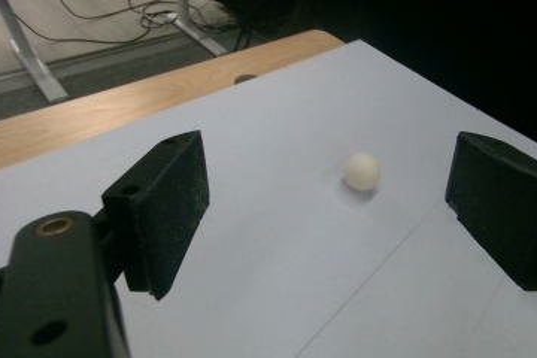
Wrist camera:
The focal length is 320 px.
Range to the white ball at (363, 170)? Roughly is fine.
0.33 metres
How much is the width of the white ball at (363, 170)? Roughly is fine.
0.04 metres
